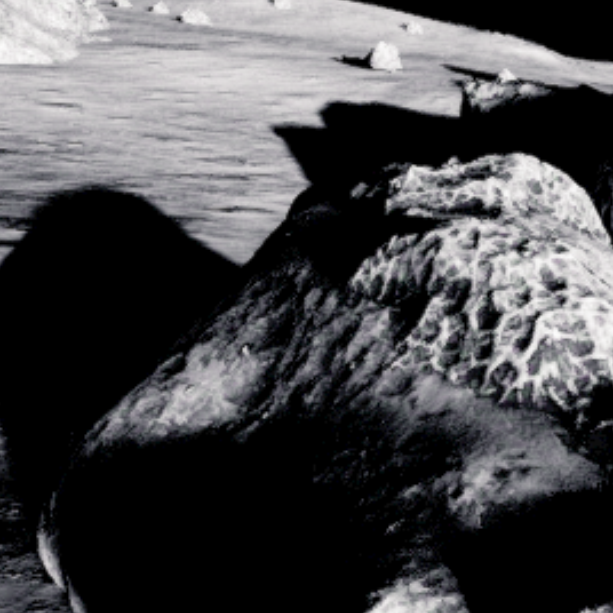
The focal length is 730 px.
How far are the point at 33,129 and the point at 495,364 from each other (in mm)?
29837

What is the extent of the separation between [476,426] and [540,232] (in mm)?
1554

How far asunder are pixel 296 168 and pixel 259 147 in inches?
114

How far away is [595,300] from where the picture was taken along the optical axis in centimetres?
330

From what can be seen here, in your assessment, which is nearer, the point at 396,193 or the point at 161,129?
the point at 396,193

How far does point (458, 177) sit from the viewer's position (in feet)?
17.5

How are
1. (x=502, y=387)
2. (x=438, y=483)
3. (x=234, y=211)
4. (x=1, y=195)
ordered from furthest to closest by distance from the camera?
(x=234, y=211) > (x=1, y=195) > (x=502, y=387) > (x=438, y=483)

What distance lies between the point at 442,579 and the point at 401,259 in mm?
1975

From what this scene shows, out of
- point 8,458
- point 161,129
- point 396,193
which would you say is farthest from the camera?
point 161,129

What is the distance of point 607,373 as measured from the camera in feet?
10.3

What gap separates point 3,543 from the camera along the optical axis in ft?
17.8

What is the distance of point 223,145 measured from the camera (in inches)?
1237

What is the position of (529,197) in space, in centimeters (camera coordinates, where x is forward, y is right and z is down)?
(561, 180, -88)

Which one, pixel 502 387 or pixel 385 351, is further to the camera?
pixel 385 351

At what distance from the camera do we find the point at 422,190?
206 inches

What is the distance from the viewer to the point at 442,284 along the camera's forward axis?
379cm

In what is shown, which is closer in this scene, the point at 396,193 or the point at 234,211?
the point at 396,193

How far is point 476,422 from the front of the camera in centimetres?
317

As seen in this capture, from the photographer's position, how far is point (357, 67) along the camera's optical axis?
4622cm

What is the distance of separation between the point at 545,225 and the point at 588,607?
3067mm

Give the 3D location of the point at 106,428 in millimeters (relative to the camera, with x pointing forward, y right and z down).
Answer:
(4811, -1145, 718)

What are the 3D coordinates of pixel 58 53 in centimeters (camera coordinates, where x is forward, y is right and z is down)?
(4408, -1342, -1438)

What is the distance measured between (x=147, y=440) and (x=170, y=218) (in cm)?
1728
